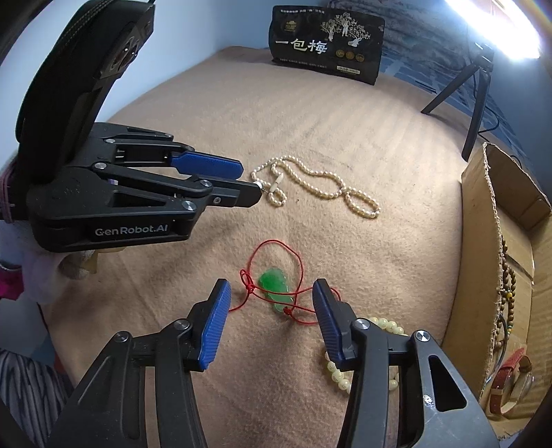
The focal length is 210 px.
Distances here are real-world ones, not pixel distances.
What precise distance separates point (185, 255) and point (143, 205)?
0.271 ft

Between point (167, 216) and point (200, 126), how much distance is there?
0.709ft

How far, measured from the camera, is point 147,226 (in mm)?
77

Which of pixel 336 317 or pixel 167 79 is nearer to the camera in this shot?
pixel 336 317

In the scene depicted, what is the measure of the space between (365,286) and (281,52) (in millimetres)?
463

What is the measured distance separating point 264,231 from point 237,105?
21.5 cm

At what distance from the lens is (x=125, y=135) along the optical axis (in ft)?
0.376

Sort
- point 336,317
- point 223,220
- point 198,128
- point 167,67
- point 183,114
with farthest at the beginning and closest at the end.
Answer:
1. point 167,67
2. point 183,114
3. point 198,128
4. point 223,220
5. point 336,317

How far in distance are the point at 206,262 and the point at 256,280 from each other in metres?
0.040

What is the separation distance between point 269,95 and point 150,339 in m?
0.330

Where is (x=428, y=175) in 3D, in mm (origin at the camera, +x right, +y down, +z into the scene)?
(172, -59, 180)

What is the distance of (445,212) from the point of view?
0.508 feet

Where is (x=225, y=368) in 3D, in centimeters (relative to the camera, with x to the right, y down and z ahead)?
(-3.0, 9.0, 11.3)

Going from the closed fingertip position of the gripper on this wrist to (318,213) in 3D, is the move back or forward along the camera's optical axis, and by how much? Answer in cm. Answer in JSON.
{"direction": "forward", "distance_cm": 3.5}

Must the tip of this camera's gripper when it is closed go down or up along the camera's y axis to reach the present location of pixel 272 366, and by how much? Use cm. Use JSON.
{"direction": "down", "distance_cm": 4.9}

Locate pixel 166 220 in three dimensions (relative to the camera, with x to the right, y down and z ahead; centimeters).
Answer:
(-4.6, -0.4, 8.4)

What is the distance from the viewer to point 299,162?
7.59 inches

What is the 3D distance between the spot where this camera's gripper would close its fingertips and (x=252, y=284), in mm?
15

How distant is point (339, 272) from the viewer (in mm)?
139

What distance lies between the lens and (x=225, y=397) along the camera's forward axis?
102 millimetres

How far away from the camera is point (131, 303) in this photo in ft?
0.451

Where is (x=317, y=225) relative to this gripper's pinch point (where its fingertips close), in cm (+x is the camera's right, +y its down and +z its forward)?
(3.4, -3.9, 3.0)

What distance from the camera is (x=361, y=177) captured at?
182 millimetres

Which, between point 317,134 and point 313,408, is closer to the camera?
point 313,408

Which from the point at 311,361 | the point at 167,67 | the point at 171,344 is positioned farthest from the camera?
the point at 167,67

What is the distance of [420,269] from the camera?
13.2 cm

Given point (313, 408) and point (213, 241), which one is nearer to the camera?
point (313, 408)
